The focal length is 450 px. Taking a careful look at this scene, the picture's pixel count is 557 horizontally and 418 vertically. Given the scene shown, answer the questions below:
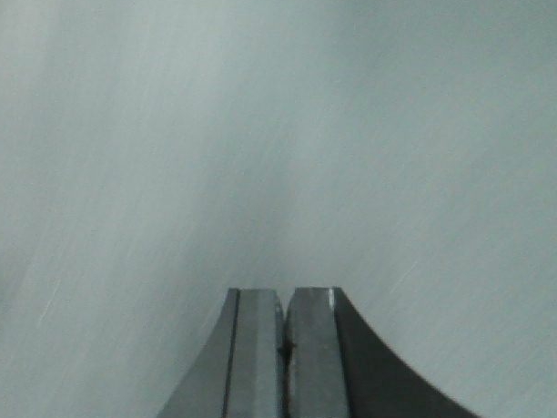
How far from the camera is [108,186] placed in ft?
1.063

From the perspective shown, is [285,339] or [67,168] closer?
[285,339]

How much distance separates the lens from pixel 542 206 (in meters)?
0.302

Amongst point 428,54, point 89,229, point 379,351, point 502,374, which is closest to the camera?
point 379,351

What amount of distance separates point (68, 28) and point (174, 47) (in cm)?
9.7

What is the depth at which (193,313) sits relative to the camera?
285 millimetres

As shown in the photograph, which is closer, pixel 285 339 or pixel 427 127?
pixel 285 339

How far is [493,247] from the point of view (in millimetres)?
291

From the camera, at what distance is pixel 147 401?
0.262 m

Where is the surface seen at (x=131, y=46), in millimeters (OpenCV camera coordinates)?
(-126, -139, 384)

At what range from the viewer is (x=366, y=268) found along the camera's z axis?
0.289 meters

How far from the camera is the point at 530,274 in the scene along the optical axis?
281 millimetres

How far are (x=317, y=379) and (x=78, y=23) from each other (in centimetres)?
40.4

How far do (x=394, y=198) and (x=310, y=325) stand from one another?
220 millimetres

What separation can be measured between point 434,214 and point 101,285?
0.734 feet

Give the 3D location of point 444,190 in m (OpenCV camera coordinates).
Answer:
(0.115, -0.013, 0.311)

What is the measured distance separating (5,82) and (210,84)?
16.6 centimetres

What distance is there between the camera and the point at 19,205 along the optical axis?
1.034 ft

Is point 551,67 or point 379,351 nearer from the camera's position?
point 379,351

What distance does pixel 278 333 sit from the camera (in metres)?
0.096

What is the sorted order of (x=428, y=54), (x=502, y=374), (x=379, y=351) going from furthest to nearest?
(x=428, y=54)
(x=502, y=374)
(x=379, y=351)

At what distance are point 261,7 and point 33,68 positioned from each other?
0.660 feet

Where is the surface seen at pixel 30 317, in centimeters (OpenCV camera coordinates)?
(-15.2, 6.7, 28.1)
